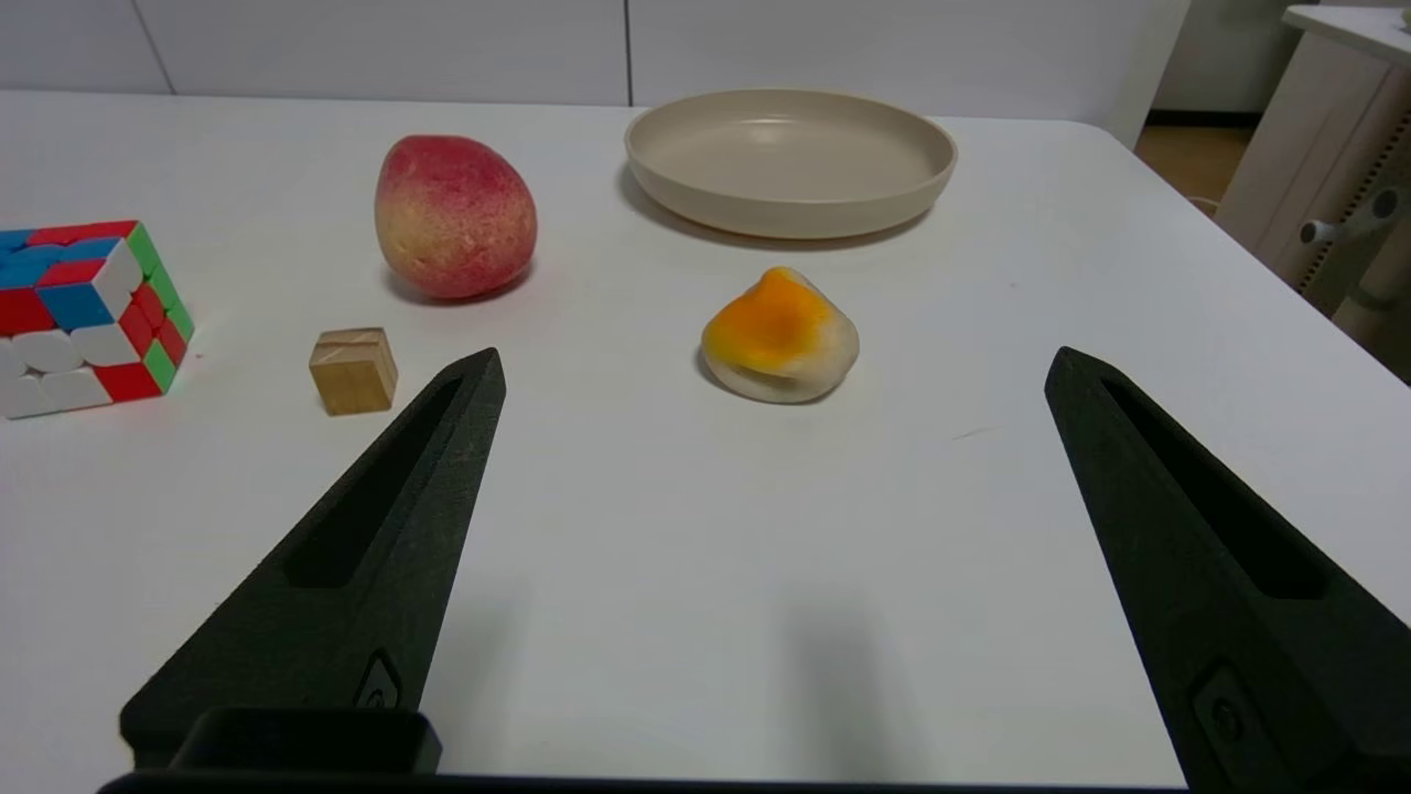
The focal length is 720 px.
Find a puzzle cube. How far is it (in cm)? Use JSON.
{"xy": [95, 321], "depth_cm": 27.0}
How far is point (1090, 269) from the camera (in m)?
0.406
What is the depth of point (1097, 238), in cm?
44.0
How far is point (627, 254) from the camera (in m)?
0.402
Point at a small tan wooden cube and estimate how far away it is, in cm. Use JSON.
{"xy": [349, 362], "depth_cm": 27.8}
